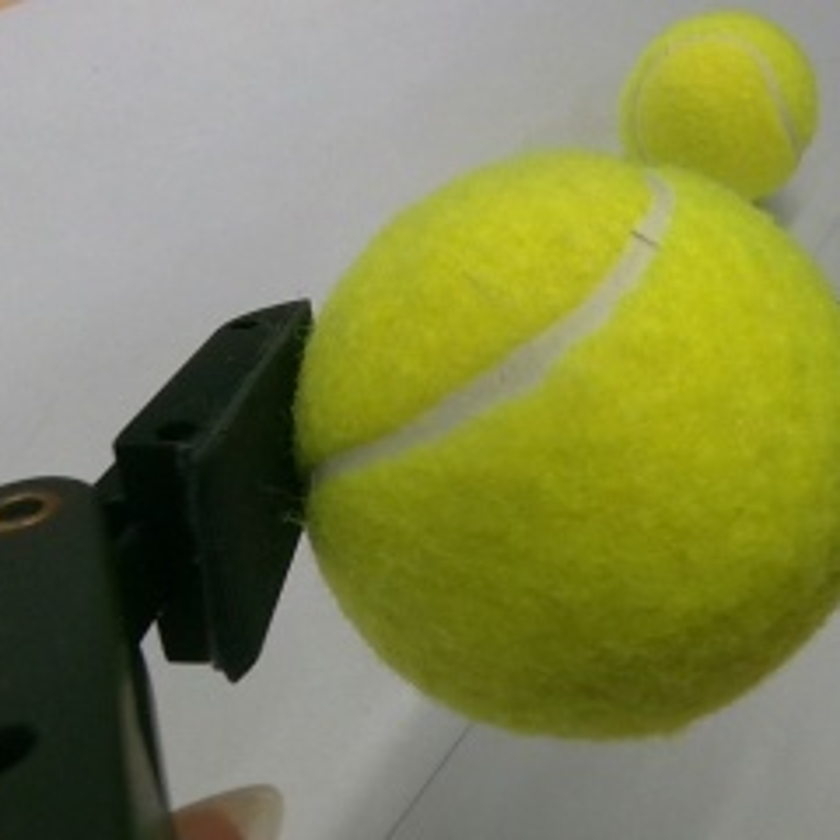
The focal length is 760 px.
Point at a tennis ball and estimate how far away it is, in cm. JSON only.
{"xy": [586, 411], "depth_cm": 7.3}
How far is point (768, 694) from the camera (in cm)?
19.7
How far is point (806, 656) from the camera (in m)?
0.204
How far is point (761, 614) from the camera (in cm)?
7.8
